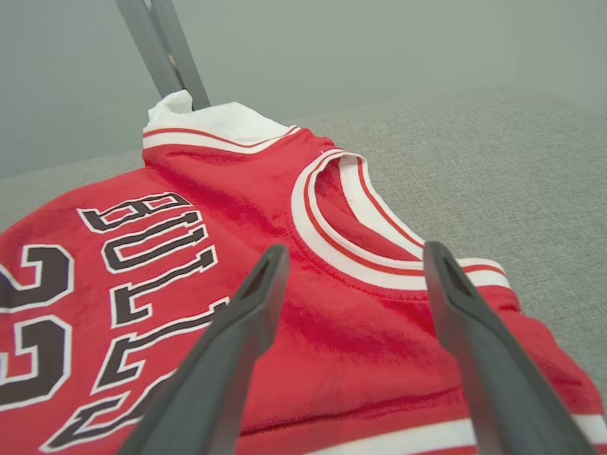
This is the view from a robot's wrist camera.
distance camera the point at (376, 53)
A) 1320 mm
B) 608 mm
B) 608 mm
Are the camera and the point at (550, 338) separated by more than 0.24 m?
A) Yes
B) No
B) No
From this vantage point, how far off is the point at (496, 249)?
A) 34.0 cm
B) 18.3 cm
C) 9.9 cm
B) 18.3 cm
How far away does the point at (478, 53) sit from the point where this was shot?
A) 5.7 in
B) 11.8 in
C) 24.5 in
C) 24.5 in
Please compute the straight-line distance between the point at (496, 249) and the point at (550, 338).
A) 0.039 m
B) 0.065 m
B) 0.065 m
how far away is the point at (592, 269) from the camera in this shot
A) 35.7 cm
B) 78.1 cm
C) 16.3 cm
C) 16.3 cm
